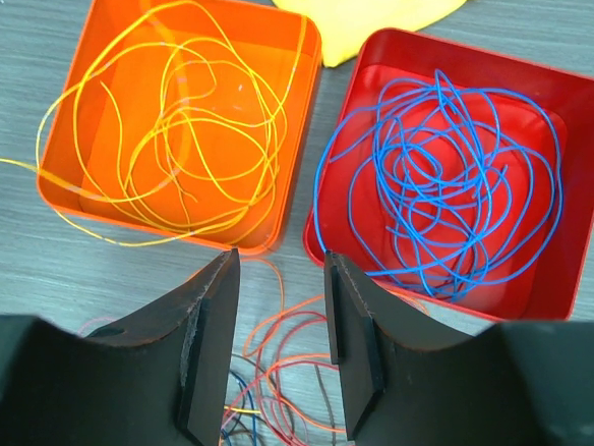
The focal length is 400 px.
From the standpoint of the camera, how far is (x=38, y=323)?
0.037 metres

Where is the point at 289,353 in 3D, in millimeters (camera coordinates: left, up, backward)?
(6, -104, -320)

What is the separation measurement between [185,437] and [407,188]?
0.930 feet

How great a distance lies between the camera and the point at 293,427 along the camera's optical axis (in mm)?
312

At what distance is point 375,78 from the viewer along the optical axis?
0.341 m

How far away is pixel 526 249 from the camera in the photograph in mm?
320

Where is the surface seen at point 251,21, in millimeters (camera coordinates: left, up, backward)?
(37, 162, -316)

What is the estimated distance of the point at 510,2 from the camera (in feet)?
1.140

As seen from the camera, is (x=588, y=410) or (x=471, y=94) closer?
(x=588, y=410)

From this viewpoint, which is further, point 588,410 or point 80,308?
point 80,308

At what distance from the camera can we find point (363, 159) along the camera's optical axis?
33.5cm

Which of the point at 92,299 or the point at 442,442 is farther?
the point at 92,299

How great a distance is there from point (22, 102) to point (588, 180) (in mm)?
471

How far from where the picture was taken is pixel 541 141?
331mm

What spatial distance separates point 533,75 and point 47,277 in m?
0.421

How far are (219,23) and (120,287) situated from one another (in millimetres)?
236

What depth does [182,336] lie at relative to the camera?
0.073 meters

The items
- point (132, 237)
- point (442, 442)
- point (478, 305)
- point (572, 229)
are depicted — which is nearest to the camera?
point (442, 442)

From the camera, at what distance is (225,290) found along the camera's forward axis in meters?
0.115

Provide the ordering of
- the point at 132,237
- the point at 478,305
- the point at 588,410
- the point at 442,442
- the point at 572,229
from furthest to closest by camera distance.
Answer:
the point at 132,237
the point at 478,305
the point at 572,229
the point at 442,442
the point at 588,410

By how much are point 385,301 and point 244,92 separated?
0.289 m

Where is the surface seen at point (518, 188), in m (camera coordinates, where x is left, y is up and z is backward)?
(-0.181, 0.028, -0.327)

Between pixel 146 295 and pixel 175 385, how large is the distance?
284 millimetres
